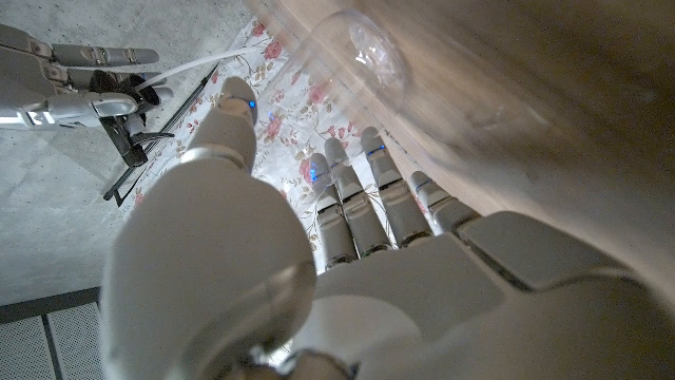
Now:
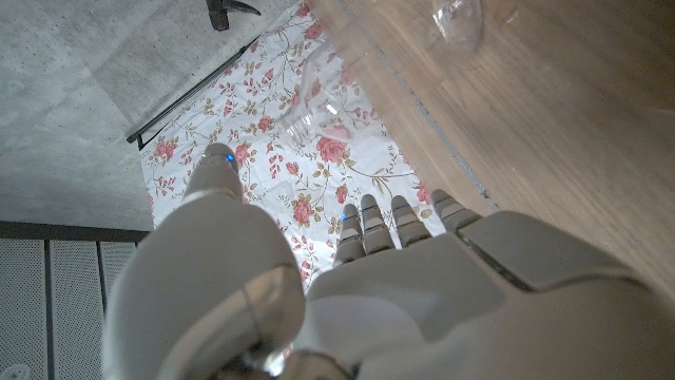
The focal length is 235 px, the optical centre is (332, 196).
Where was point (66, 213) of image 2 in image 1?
[59, 282]
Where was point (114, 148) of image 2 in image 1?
[92, 208]
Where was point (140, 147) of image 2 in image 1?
[119, 202]
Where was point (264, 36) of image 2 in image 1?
[223, 64]
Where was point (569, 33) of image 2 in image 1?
[568, 172]
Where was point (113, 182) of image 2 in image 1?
[99, 240]
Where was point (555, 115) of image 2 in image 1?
[558, 224]
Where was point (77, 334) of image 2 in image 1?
out of view
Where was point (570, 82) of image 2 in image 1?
[575, 210]
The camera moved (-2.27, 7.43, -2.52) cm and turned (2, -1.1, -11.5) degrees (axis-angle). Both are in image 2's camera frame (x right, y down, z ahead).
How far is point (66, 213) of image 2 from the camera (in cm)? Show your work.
Match in image 1: (59, 282)
Lens distortion: small, but non-square pixels can throw off triangulation
Depth ≈ 117.5 cm
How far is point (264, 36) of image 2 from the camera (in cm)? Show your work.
Match in image 1: (223, 64)
Lens distortion: small, but non-square pixels can throw off triangulation
Depth ≈ 80.0 cm
